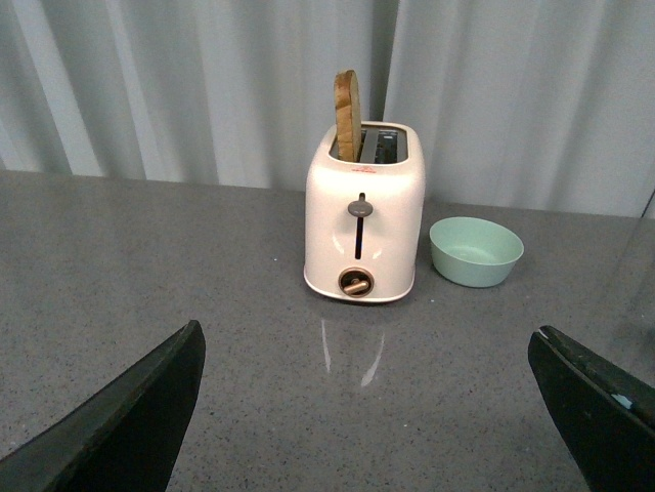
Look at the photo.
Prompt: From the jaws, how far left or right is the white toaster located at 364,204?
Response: 27 millimeters right.

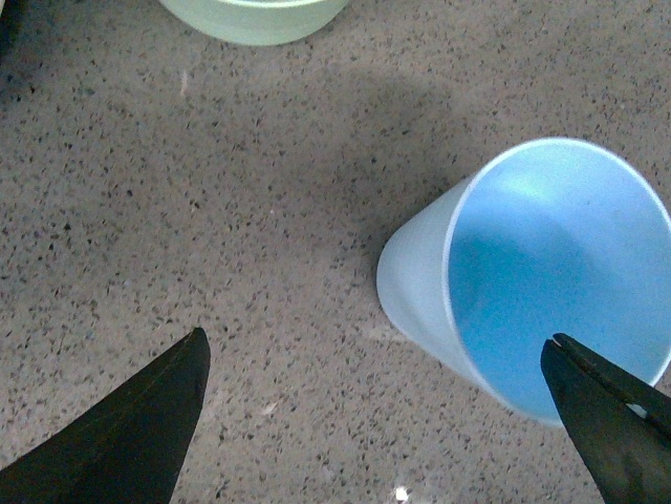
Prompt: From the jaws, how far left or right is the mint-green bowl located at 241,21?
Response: 43 millimeters left.

